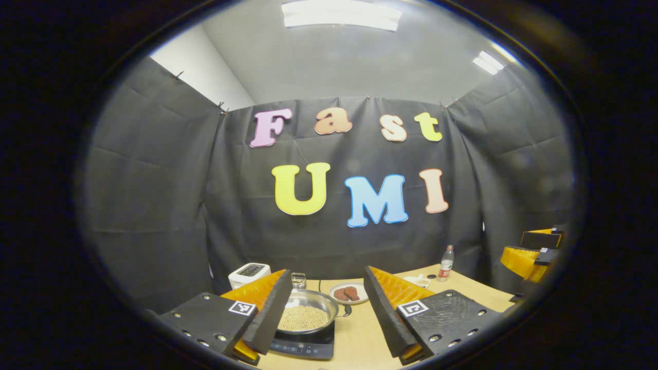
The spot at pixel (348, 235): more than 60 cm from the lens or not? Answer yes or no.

Yes

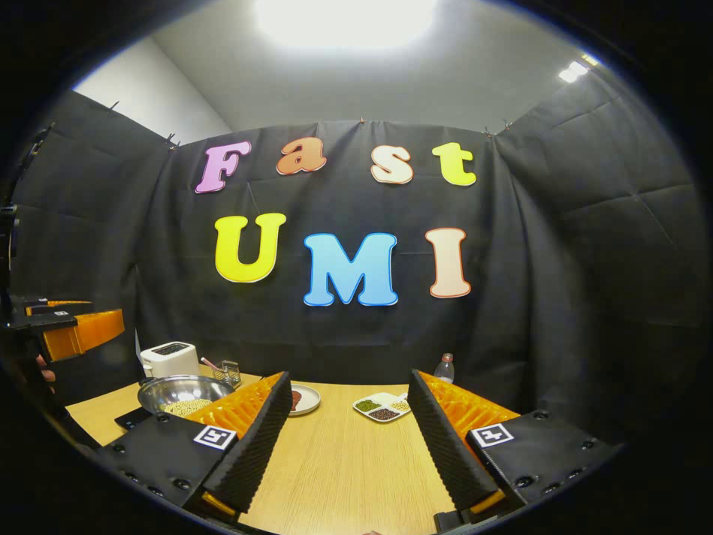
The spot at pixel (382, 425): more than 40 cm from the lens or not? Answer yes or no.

Yes

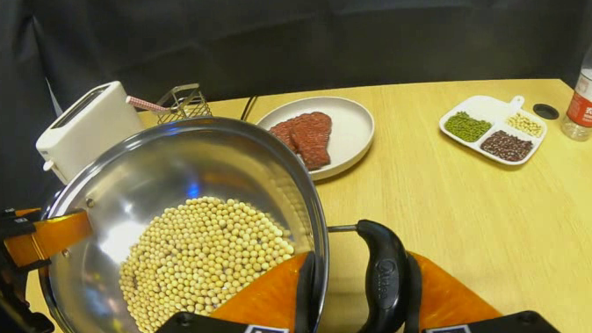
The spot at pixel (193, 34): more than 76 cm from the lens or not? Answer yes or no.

No

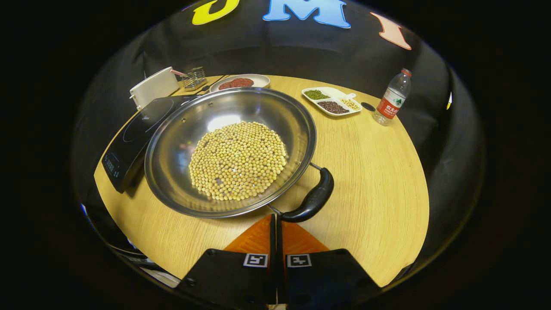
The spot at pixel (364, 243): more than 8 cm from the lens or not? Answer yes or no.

Yes

